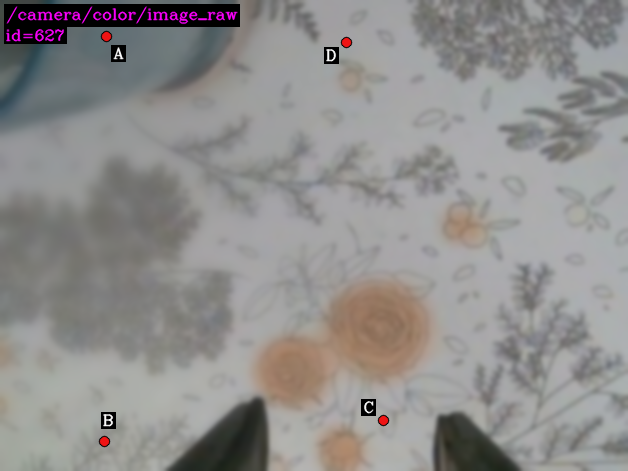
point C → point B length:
130 millimeters
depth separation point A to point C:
110 millimeters
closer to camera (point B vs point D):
point D
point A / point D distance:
113 millimeters
